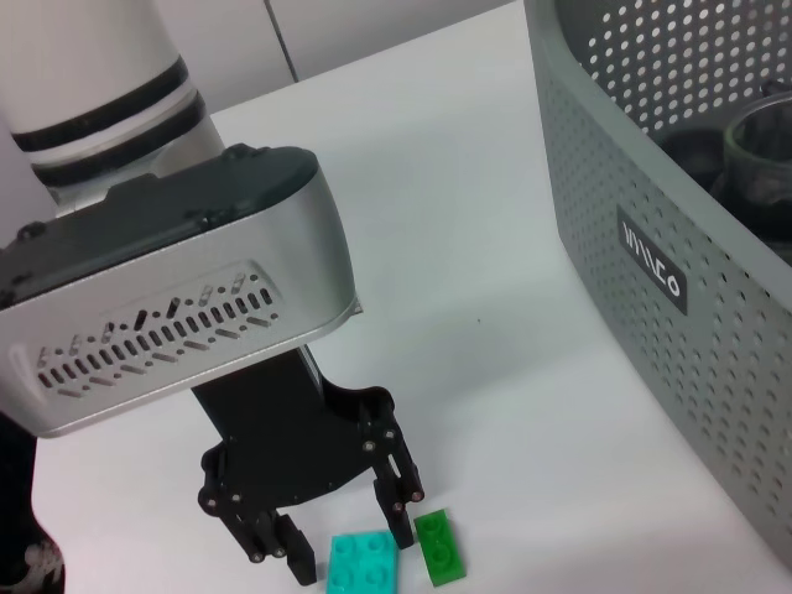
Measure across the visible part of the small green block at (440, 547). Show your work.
Real size ≈ 1.5 cm
Edges: (423, 553), (455, 543)
Size in the image = sqrt((455 - 423)^2 + (553 - 543)^2) = 34 px
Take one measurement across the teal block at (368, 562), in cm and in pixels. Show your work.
Real size ≈ 3.3 cm
Edges: (329, 562), (397, 562)
Size in the image = 397 - 329 = 68 px
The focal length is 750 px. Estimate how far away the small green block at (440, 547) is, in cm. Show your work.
Depth = focal length * real size / size in the image = 750 * 1.5 / 34 = 33.1 cm
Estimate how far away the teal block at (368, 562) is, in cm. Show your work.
Depth = focal length * real size / size in the image = 750 * 3.3 / 68 = 36.4 cm
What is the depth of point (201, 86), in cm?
75.2
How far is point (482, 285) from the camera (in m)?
0.468
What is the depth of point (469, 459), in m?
0.383
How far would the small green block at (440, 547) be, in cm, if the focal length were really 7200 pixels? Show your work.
Depth = focal length * real size / size in the image = 7200 * 1.5 / 34 = 317.6 cm
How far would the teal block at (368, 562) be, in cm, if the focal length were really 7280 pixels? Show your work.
Depth = focal length * real size / size in the image = 7280 * 3.3 / 68 = 353.3 cm
